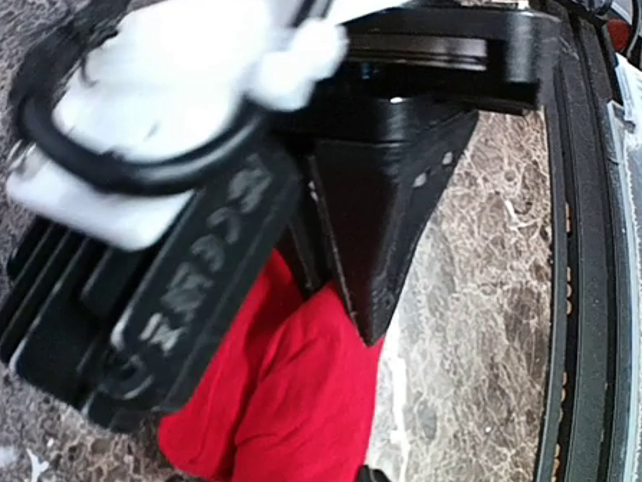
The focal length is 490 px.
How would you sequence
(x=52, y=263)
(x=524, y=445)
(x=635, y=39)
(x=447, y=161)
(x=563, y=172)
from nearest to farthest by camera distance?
(x=52, y=263), (x=447, y=161), (x=524, y=445), (x=563, y=172), (x=635, y=39)

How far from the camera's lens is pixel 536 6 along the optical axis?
31.2 cm

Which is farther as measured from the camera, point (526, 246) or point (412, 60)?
point (526, 246)

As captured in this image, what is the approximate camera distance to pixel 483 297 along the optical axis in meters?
0.198

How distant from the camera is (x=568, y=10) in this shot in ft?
1.071

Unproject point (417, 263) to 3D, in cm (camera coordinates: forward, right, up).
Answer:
(19.4, 3.8, -0.9)

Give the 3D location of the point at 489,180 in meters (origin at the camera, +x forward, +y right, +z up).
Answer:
(0.224, 0.080, 0.028)

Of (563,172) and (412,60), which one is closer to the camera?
(412,60)

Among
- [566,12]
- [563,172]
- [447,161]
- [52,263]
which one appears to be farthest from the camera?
[566,12]

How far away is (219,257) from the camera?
65 mm

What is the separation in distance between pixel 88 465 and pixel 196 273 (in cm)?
11.0

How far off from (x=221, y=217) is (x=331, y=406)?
8.2cm

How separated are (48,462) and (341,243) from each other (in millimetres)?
112

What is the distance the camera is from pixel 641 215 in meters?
0.251

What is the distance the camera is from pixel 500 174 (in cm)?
22.8

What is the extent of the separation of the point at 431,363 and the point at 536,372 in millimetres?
53

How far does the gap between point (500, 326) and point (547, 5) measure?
0.264 meters

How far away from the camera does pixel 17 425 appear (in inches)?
5.00

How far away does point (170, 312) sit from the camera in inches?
2.34

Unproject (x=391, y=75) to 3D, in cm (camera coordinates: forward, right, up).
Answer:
(9.7, 1.5, 3.4)

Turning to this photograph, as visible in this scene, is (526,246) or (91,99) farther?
(526,246)

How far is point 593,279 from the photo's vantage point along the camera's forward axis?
0.224 metres

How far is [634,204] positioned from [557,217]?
0.069 metres
